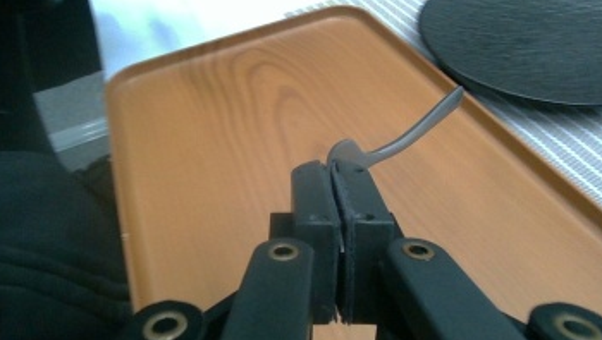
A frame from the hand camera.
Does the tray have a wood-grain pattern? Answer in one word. Yes
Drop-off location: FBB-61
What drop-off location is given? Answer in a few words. FBB-61
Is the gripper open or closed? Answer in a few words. Closed on a utensil
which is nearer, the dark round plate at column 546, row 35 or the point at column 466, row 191 The point at column 466, row 191
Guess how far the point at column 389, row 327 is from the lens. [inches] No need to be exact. Approx. 3 inches
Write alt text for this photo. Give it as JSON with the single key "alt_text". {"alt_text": "A robot gripper holding a grey utensil above a wood-grain tray, with a dark round object on a striped surface behind it"}
